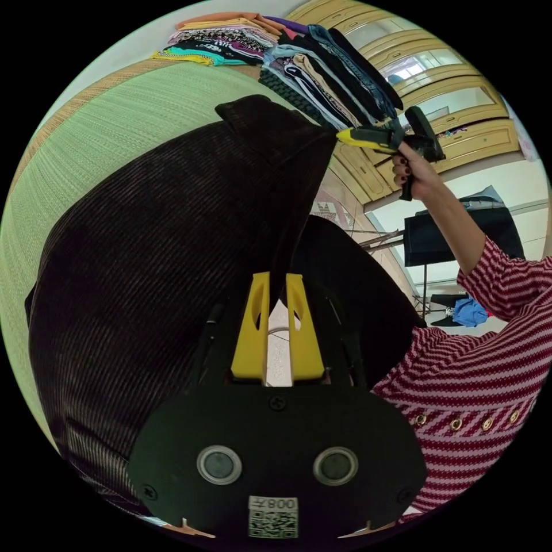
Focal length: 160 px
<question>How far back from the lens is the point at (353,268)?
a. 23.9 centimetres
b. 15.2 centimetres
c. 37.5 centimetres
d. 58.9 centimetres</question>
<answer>a.</answer>
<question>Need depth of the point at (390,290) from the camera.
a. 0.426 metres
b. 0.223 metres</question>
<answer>b.</answer>
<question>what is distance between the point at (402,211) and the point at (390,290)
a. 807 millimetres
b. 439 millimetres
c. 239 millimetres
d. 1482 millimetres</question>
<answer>d.</answer>
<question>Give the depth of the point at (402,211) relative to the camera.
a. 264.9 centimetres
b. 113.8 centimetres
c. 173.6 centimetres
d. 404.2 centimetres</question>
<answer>b.</answer>
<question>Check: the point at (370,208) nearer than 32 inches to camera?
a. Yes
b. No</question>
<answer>b.</answer>
